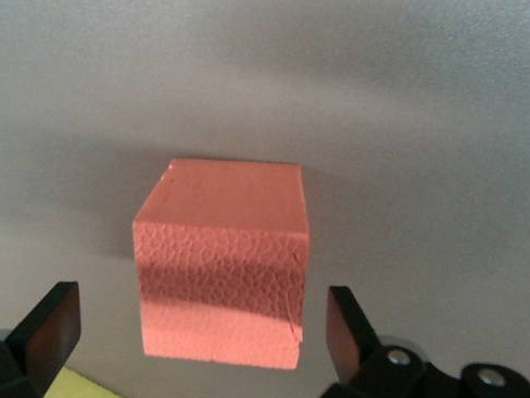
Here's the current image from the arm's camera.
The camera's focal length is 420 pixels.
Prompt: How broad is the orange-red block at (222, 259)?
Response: approximately 60 mm

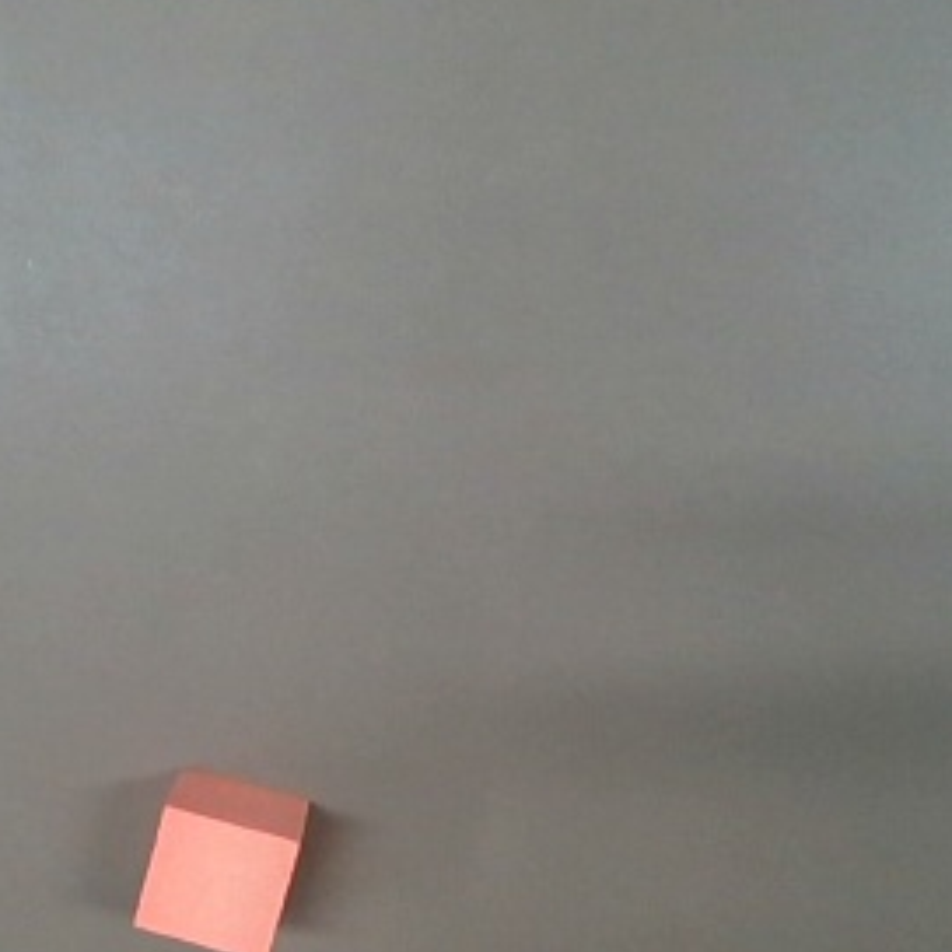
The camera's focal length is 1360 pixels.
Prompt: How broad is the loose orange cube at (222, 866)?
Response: approximately 65 mm

